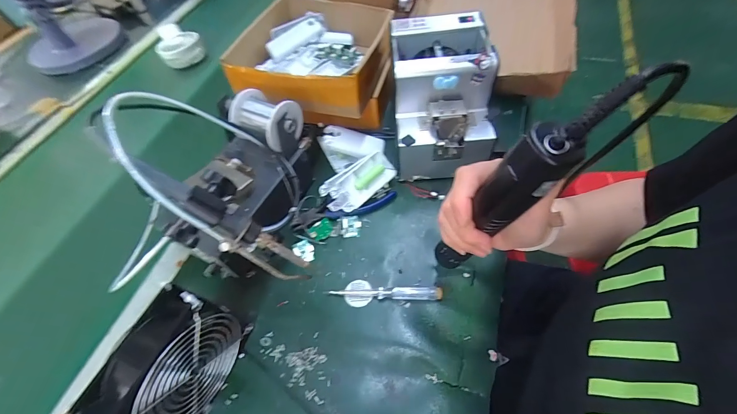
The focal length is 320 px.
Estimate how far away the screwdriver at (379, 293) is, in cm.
39.0
